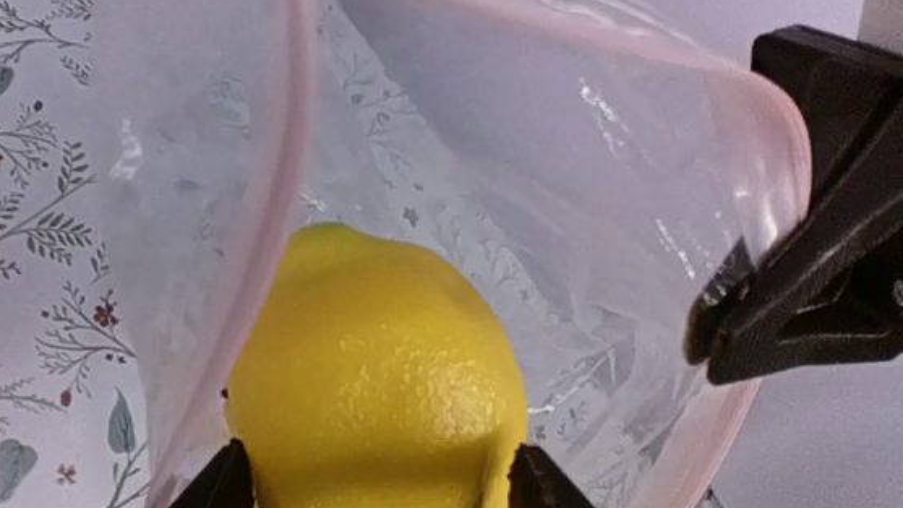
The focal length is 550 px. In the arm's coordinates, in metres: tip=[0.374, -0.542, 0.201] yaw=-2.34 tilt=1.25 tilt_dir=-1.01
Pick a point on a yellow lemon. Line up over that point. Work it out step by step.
Yellow lemon: pixel (378, 409)
Spot straight below the gripper: (380, 472)
Gap right in the picture ~ -0.013 m
Gap up in the picture ~ 0.005 m
Picture right, in the arm's axes = (cos(yaw), sin(yaw)) = (cos(-2.34), sin(-2.34)) = (-0.696, -0.718)
Picture up, in the arm's axes = (-sin(yaw), cos(yaw)) = (0.718, -0.696)
Move = gap right * picture right + gap up * picture up = -0.013 * (-0.696, -0.718) + 0.005 * (0.718, -0.696) = (0.013, 0.006) m
Goal = tip + move = (0.374, -0.542) + (0.013, 0.006) = (0.387, -0.536) m
Distance to move = sqrt(0.013**2 + 0.006**2) = 0.014 m
Lined up to begin with (within 0.02 m)? 0.014 < 0.02, so yes
